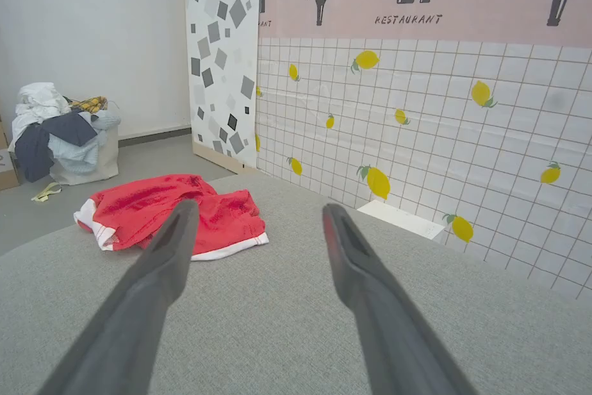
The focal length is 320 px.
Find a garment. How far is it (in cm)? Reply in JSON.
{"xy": [33, 158], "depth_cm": 129.0}
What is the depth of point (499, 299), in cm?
32.2
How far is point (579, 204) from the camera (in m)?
0.642
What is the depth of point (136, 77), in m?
1.906
